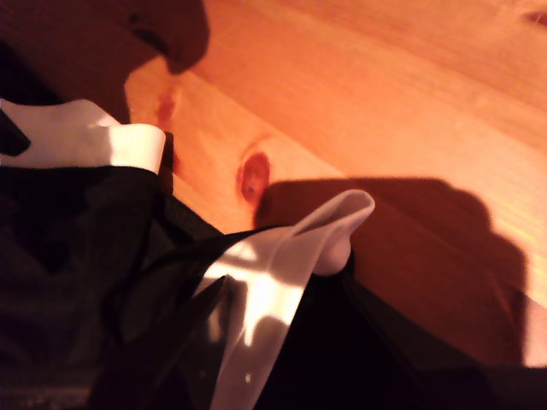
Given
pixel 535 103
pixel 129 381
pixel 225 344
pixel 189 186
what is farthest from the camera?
pixel 189 186

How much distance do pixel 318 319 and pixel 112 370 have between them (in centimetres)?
9.4

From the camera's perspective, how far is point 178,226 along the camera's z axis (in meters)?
0.188

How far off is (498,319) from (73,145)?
198 millimetres

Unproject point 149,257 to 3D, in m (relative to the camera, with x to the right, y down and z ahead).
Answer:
(-0.060, 0.024, 0.180)

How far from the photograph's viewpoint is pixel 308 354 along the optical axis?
0.478 ft

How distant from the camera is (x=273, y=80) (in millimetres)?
199

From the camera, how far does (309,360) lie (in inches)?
5.71

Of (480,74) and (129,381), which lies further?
(480,74)

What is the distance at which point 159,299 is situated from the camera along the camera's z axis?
160mm

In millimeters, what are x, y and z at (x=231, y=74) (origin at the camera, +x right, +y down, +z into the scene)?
(-25, -70, 208)

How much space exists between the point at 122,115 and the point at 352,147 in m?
0.134

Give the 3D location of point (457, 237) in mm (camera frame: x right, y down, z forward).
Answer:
(70, 13, 152)

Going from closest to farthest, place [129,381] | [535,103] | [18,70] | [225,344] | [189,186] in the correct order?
[129,381]
[225,344]
[535,103]
[189,186]
[18,70]

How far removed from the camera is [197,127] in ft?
0.675

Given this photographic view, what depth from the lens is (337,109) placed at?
18.4cm

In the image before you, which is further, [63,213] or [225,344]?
[63,213]

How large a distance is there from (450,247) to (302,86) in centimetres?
10.2

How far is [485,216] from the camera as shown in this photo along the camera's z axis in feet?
0.497

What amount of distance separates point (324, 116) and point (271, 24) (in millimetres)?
65

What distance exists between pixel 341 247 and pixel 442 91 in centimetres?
9.0

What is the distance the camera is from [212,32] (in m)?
0.220

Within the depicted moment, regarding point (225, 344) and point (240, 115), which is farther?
point (240, 115)
